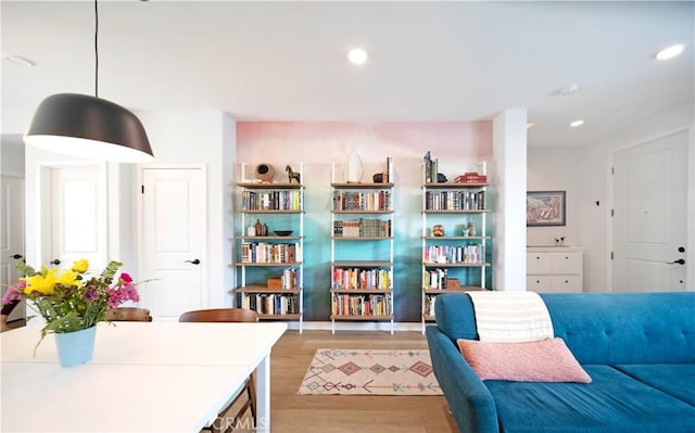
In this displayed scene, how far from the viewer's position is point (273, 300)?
3.39 metres

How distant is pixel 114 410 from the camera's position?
87 centimetres

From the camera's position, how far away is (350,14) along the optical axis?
1768mm

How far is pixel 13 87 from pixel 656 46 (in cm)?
561

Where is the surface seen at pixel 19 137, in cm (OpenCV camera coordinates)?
(-403, -97, 341)

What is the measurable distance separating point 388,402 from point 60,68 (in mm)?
3876

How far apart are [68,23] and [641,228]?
6.13m

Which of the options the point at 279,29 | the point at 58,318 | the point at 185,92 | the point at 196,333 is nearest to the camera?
the point at 58,318

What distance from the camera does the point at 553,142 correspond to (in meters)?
4.43

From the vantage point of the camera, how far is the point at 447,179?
3621 mm

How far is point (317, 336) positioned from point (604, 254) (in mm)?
4368

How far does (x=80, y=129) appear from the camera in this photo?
3.66 ft

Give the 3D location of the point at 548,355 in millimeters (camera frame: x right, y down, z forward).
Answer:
(1190, 821, 1641)

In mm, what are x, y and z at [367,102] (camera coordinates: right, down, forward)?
(220, -1247, 3037)

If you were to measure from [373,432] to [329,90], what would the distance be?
2860 mm

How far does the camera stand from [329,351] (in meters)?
2.99

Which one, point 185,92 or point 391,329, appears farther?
point 391,329

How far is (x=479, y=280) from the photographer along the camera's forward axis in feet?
11.8

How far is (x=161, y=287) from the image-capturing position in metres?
3.37

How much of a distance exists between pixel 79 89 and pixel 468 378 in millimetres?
4063

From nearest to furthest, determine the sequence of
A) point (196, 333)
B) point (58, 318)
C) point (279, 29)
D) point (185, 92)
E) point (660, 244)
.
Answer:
1. point (58, 318)
2. point (196, 333)
3. point (279, 29)
4. point (185, 92)
5. point (660, 244)

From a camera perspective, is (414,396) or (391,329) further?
(391,329)

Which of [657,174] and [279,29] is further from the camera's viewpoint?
[657,174]
